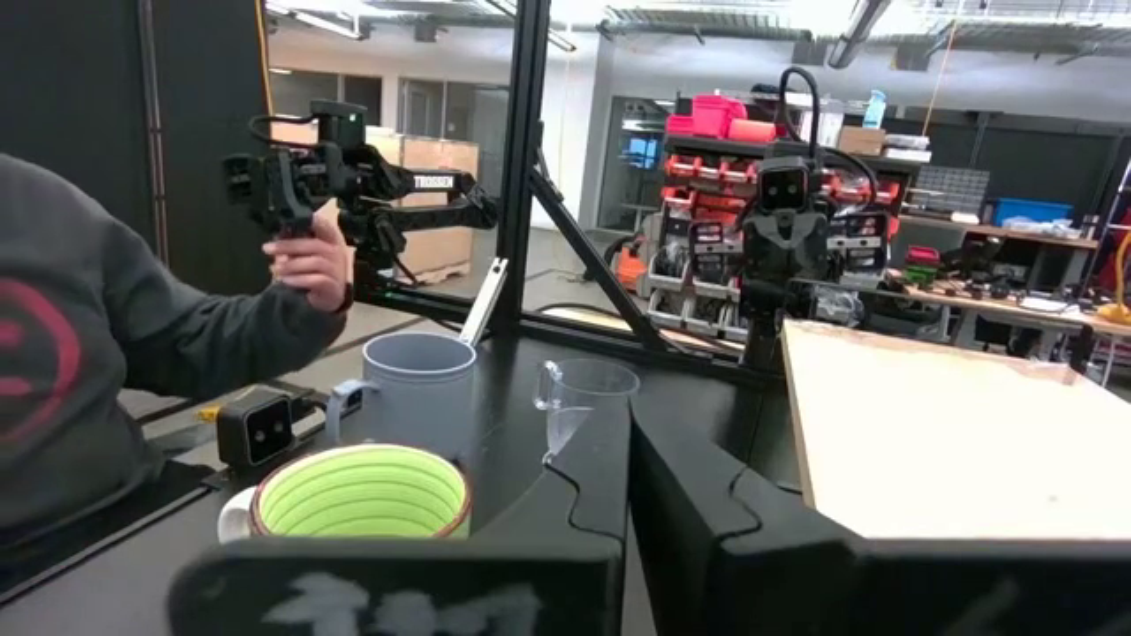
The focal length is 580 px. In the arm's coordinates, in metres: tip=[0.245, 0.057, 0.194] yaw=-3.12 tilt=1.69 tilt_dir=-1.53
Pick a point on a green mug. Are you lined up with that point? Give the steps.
Green mug: at (363, 495)
Where the gripper would land if lowered straight down: below the image
Gap right in the image ≈ -0.098 m
Gap up in the image ≈ 0.148 m
Image right, in the arm's axes = (cos(yaw), sin(yaw)) = (cos(-3.12), sin(-3.12)) = (-1.000, -0.022)
Image up, in the arm's axes = (-sin(yaw), cos(yaw)) = (0.022, -1.000)
Move = gap right * image right + gap up * image up = -0.098 * (-1.000, -0.022) + 0.148 * (0.022, -1.000) = (0.101, -0.146) m
Target = tip + move = (0.245, 0.057) + (0.101, -0.146) = (0.346, -0.089) m
Distance to move = sqrt(0.101^2 + (-0.146)^2) = 0.178 m
Lined up (within 0.02 m)? 0.178 >= 0.02, so no
